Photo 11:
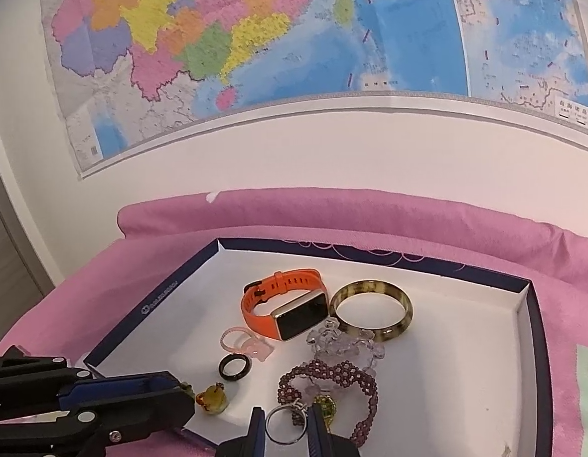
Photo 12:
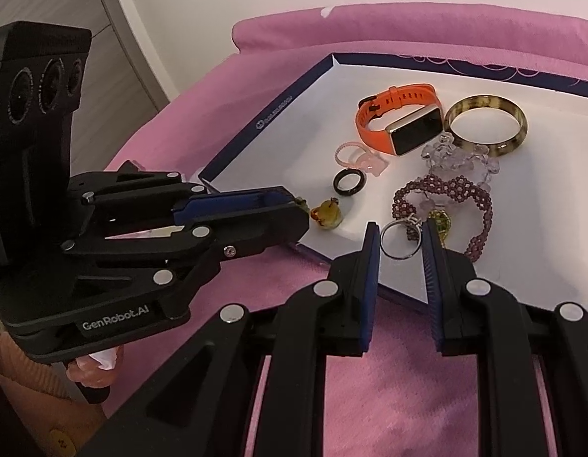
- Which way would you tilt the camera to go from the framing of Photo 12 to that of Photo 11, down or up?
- up
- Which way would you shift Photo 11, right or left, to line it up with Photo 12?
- right
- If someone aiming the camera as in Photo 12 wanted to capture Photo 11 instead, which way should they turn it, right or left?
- right
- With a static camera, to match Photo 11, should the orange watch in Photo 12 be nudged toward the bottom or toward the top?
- toward the bottom
